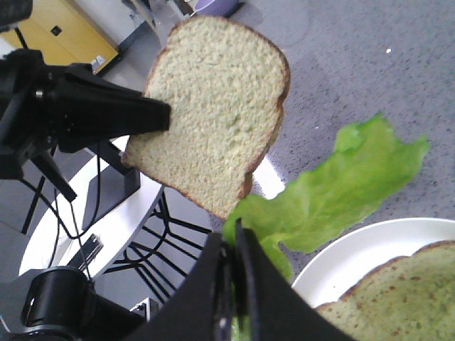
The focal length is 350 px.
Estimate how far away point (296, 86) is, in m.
0.476
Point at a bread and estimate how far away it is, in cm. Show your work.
Position in the image: (222, 76)
Edges: (173, 187), (249, 28)
Size in the image = √((249 − 173)² + (187 − 28)²) = 176 px
Physical size ≈ 13.0 cm
Distance = focal length × physical size / size in the image = 350 × 13.0 / 176 = 25.9 cm
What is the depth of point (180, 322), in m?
0.067
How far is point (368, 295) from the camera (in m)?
0.224
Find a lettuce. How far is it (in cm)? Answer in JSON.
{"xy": [370, 165], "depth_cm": 16.3}
